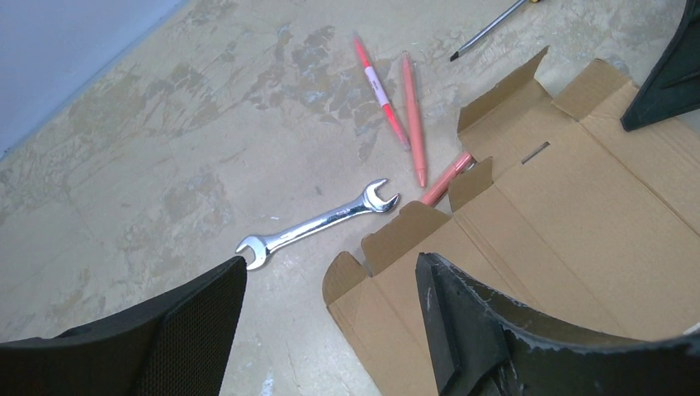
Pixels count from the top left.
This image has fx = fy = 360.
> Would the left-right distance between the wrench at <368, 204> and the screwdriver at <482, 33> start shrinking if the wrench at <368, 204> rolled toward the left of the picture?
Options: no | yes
no
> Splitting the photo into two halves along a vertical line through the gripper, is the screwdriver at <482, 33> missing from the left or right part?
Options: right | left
left
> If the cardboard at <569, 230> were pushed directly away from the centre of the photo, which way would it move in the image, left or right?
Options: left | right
right
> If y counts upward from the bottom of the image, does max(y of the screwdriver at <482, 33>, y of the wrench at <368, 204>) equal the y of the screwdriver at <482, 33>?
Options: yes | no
yes
